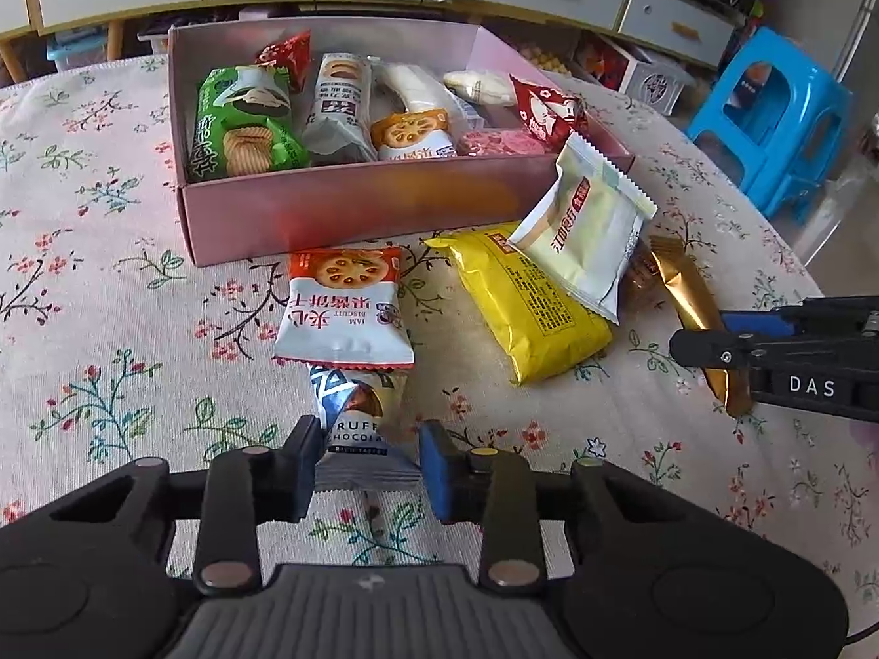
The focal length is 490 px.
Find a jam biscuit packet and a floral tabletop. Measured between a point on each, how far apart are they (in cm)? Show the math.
Jam biscuit packet: at (343, 311), depth: about 18.5 cm
Floral tabletop: at (12, 280), depth: about 18.8 cm
Difference in the image plane: about 16.2 cm
Depth difference = 18.8 - 18.5 = 0.3 cm
Distance = sqrt(difference in the image plane^2 + depth difference^2) = sqrt(16.2^2 + 0.3^2) = 16.2 cm
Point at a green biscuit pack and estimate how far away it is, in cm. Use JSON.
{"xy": [242, 121], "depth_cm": 20.5}
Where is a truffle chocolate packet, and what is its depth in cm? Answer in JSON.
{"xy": [359, 428], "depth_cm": 14.7}
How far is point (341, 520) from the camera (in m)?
0.149
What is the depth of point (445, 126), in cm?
25.3
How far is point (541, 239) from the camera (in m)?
0.206
